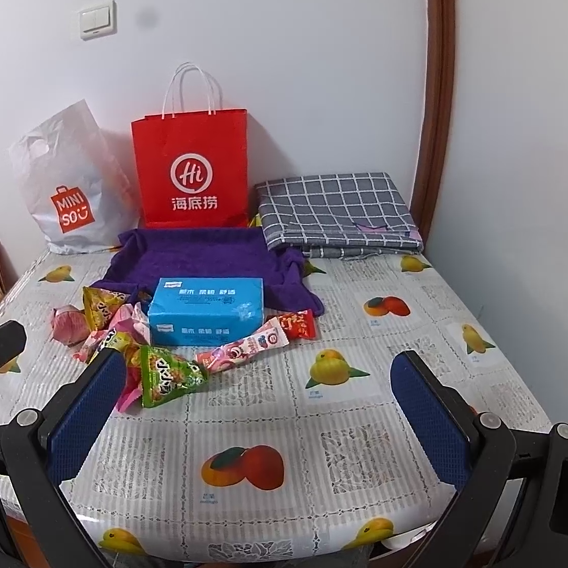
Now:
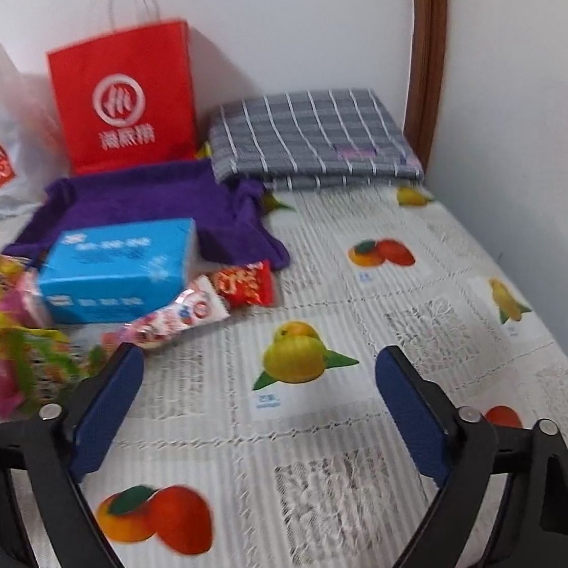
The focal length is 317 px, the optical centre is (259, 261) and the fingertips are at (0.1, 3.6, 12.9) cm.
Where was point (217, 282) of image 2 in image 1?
[280, 322]
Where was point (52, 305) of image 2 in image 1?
[156, 330]
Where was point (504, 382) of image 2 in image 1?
[466, 390]
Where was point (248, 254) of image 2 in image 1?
[297, 304]
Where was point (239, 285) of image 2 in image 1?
[293, 325]
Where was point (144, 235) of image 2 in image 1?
[231, 288]
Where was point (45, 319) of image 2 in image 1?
[149, 340]
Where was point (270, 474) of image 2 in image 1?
[317, 437]
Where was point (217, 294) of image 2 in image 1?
[282, 329]
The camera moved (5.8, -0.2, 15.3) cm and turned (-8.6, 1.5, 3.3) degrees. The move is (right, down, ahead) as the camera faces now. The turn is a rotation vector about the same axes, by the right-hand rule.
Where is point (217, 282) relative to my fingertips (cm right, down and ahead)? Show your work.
Same point in image 1: (280, 322)
Lens distortion: small
With the camera's turn undone = (280, 322) rotated by (8.6, -1.5, -3.3) degrees = (273, 273)
Parallax in x = 273 - 217 = 56 px
Pixels from centre = 273 - 259 = 14 px
Depth = (focal length * move right - pixels from centre * move ahead) / parallax = (317 * 5.8 - 14 * 15.3) / 56 = (1838.6 - 214.2) / 56 = 1624.4 / 56 = 29.0 cm
Right of the camera = (x - centre x) * depth / focal length = (217 - 259) * 29.0 / 317 = -3.8 cm
Down from the camera = (y - centre y) * depth / focal length = (282 - 261) * 29.0 / 317 = 1.9 cm
Offset = (right, down, depth) - fingertips = (-3.8, 1.9, 29.0) - (0.1, 3.6, 12.9) = (-3.9, -1.7, 16.1) cm
Would closing now pinch that exact spot? no
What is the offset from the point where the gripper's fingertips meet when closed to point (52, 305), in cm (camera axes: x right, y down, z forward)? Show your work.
Same point in image 1: (156, 330)
Lens distortion: too large to triangulate
Depth by eye: about 26.3 cm
Right of the camera: about -20.5 cm
Down from the camera: about 4.4 cm
Offset = (right, down, depth) - fingertips = (-20.5, 4.4, 26.3) - (0.1, 3.6, 12.9) = (-20.6, 0.8, 13.4) cm
Would closing now pinch that exact spot? no
